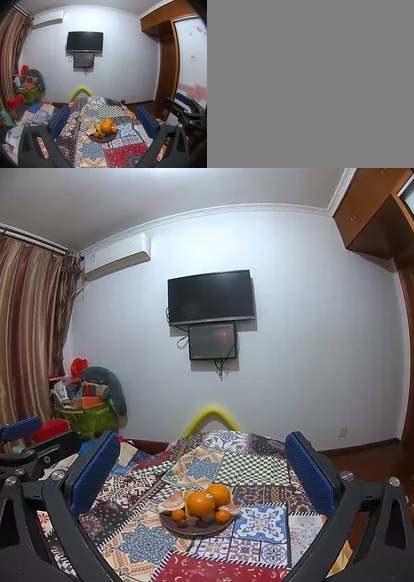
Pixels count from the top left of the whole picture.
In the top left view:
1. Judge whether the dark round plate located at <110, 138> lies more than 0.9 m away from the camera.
Nope
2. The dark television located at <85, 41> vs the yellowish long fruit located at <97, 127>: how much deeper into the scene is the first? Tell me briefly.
0.94 m farther.
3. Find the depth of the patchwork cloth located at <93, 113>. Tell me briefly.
Estimated at 0.67 m.
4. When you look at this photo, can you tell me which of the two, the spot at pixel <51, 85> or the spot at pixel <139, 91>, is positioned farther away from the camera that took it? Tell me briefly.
I'd go with the spot at pixel <139, 91>.
